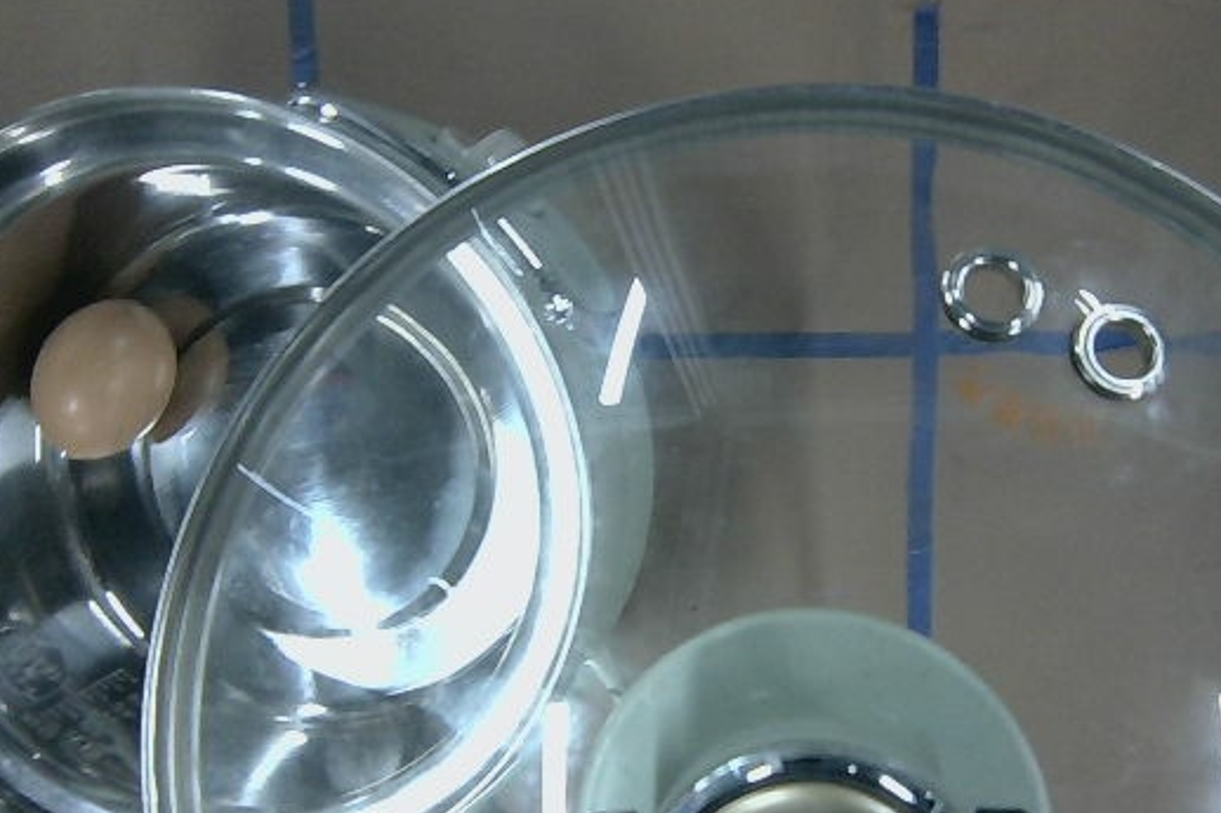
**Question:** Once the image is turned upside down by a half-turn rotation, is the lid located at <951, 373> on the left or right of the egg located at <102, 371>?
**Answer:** Left

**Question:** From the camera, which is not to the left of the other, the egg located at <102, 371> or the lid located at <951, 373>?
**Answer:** The lid

